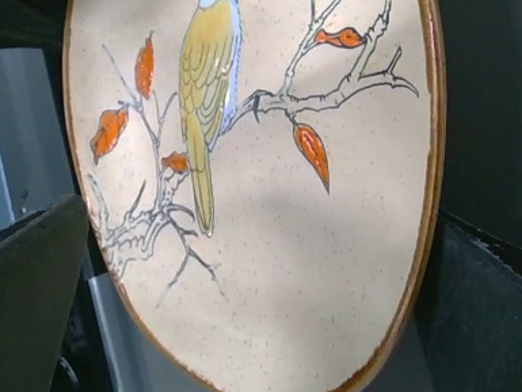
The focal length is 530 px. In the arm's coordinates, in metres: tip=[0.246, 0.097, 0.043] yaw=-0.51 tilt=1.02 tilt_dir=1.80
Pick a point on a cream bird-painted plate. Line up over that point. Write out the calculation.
Cream bird-painted plate: at (255, 54)
Spot straight below the gripper: (289, 198)
Gap right in the image: about -0.019 m
Gap up in the image: about 0.043 m
Image right, in the arm's axes = (cos(yaw), sin(yaw)) = (cos(-0.51), sin(-0.51)) = (0.873, -0.488)
Image up, in the arm's axes = (-sin(yaw), cos(yaw)) = (0.488, 0.873)
Move = gap right * image right + gap up * image up = -0.019 * (0.873, -0.488) + 0.043 * (0.488, 0.873) = (0.004, 0.047) m
Goal = tip + move = (0.246, 0.097) + (0.004, 0.047) = (0.250, 0.144) m
Distance to move = sqrt(0.004^2 + 0.047^2) = 0.047 m
Already lined up (within 0.02 m)? 0.047 >= 0.02, so no
